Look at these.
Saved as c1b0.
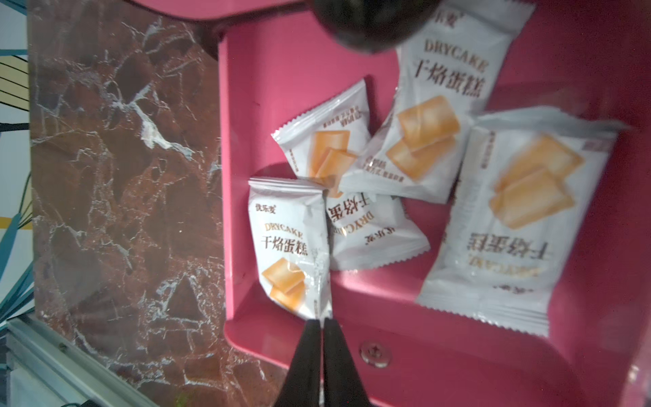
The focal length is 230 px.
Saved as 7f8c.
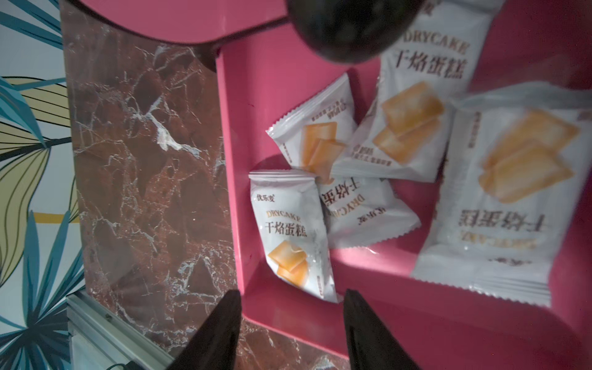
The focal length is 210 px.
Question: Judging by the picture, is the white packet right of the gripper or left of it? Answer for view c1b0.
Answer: Right

